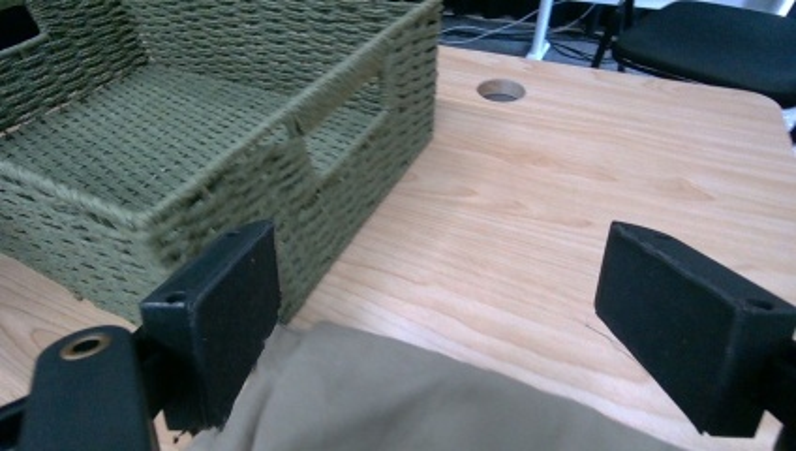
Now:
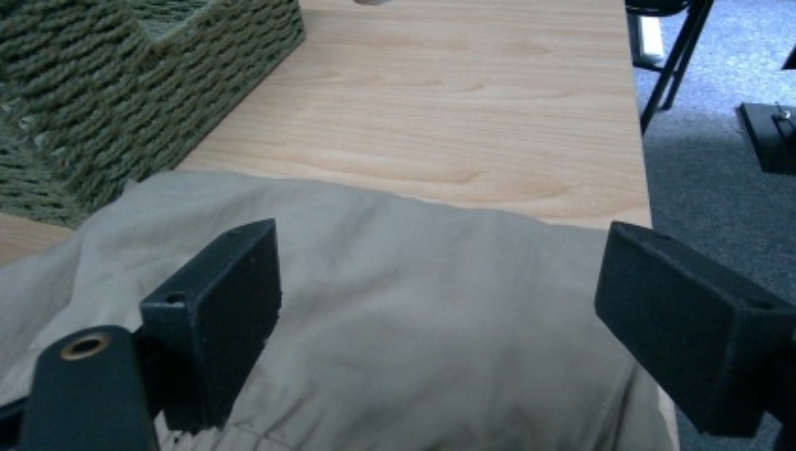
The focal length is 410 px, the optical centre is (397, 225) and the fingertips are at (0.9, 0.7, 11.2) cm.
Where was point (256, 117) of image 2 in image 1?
[390, 239]
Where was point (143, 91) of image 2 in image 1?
[300, 228]
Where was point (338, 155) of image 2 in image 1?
[488, 311]
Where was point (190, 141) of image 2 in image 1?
[325, 266]
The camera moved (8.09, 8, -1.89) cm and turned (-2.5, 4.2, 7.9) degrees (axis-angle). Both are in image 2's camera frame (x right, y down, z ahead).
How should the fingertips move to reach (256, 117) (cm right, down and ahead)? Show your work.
Same point in image 1: (390, 239)
Lens distortion: small
Corrected for the turn = (390, 239) rotated by (2.5, -4.2, -7.9) degrees = (361, 224)
Disparity in y = 224 − 117 = 107 px
Pixels from centre = 224 − 225 = -1 px
Depth = (focal length × move down − pixels from centre × move ahead) ÷ disparity = (410 × 8 − (-1) × (-1.89)) ÷ 107 = (3280 − 1.89) ÷ 107 = 3278.11 ÷ 107 = 30.6 cm
Right of the camera = (x − centre x) × depth ÷ focal length = (256 − 397) × 30.6 ÷ 410 = -10.5 cm
Down from the camera = (y − centre y) × depth ÷ focal length = (117 − 225) × 30.6 ÷ 410 = -8.1 cm
Offset = (right, down, depth) − fingertips = (-10.5, -8.1, 30.6) − (0.9, 0.7, 11.2) = (-11.4, -8.8, 19.4) cm
Between the fingers? no
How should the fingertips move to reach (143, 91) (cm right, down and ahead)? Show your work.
Same point in image 1: (300, 228)
Lens distortion: small
Corrected for the turn = (300, 228) rotated by (2.5, -4.2, -7.9) degrees = (268, 226)
Disparity in y = 226 − 91 = 135 px
Pixels from centre = 226 − 225 = 1 px
Depth = (focal length × move down − pixels from centre × move ahead) ÷ disparity = (410 × 8 − 1 × (-1.89)) ÷ 135 = (3280 − (-1.89)) ÷ 135 = 3281.89 ÷ 135 = 24.3 cm
Right of the camera ≈ -15.2 cm
Down from the camera ≈ -8.0 cm
Offset = (right, down, depth) − fingertips = (-15.2, -8.0, 24.3) − (0.9, 0.7, 11.2) = (-16.1, -8.7, 13.1) cm
Between the fingers? no
